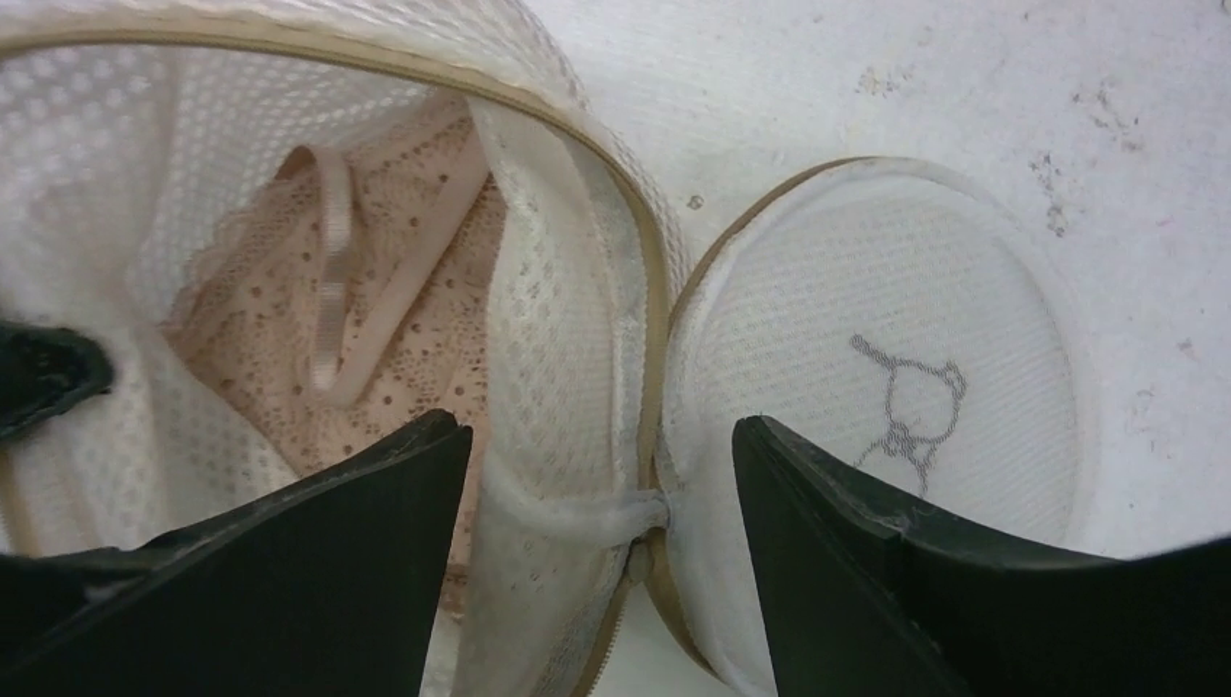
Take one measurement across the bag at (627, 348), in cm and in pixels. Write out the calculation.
True size ≈ 28.1 cm
Edges: (105, 348), (1083, 348)
Apparent size = 1083 - 105 = 978 px
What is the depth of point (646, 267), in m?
0.14
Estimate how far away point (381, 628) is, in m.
0.09
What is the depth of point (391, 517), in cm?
9.6
